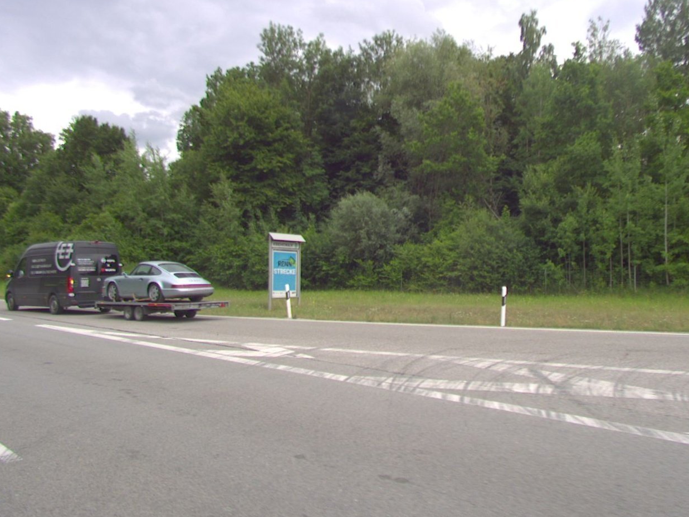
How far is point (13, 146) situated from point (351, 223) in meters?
55.8

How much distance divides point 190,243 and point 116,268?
83.7 feet

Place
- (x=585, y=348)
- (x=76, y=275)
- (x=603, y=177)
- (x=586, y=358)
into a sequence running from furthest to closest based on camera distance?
(x=603, y=177)
(x=76, y=275)
(x=585, y=348)
(x=586, y=358)

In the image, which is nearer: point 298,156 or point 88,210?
point 298,156

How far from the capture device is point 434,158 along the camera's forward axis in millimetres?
39959

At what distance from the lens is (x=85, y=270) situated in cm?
1934

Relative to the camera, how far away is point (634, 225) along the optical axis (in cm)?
2618

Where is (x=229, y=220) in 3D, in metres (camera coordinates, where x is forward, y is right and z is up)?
(45.52, -9.09, 2.92)

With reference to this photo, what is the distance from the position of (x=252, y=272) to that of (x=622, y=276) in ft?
80.8

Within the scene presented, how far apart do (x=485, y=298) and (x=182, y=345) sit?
19.8 m

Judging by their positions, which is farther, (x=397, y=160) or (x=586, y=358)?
(x=397, y=160)

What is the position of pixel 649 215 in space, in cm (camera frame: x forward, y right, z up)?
(2941, 1682, 229)

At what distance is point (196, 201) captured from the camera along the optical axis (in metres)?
49.8

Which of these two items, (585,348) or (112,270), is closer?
(585,348)

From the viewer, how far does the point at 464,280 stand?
108 ft

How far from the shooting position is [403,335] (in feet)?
41.0

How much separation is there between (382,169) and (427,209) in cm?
552

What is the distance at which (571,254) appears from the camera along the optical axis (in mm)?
29105

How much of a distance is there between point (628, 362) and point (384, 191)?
42259mm

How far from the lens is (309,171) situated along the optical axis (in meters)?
47.5

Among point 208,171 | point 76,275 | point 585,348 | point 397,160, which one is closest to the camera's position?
point 585,348

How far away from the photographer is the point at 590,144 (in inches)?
1248

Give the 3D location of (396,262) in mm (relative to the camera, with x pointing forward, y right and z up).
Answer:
(35069, 3345, -246)
